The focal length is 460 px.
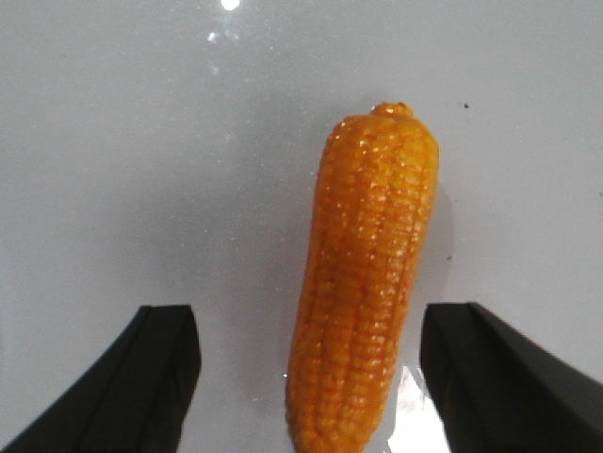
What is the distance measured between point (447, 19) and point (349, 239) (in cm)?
11.5

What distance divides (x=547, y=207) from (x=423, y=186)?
0.07 metres

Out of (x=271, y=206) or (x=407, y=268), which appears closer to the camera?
(x=407, y=268)

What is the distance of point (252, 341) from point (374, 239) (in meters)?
0.08

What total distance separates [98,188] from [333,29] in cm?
12.8

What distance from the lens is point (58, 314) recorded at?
0.21 metres

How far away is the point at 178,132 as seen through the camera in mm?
211

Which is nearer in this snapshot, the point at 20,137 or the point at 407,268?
the point at 407,268

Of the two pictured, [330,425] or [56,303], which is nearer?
[330,425]

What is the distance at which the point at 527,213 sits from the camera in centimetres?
19.4

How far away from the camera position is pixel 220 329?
0.664 feet

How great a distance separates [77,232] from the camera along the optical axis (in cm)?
21.2

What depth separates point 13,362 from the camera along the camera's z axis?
0.21 m

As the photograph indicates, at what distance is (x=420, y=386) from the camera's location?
192 mm

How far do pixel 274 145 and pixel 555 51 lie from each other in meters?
0.13

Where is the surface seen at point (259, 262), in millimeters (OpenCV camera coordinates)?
(-17, 21, 203)

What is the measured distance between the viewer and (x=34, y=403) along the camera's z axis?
0.21 meters

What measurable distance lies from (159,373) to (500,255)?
155mm

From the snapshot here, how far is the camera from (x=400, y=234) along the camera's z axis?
155 millimetres

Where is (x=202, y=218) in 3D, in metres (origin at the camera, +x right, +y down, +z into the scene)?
(-0.043, 0.001, 0.207)

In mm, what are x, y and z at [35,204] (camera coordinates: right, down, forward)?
(-121, -5, 215)
